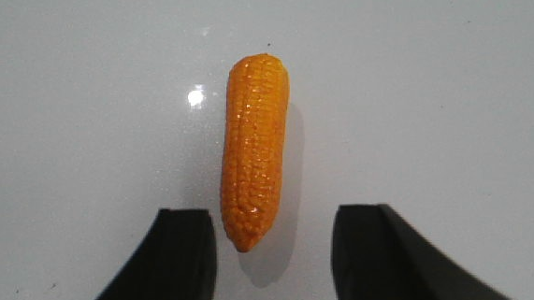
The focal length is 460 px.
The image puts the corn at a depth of 31.0 centimeters.
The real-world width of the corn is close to 3.7 centimeters.
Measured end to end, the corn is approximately 13.3 centimeters.
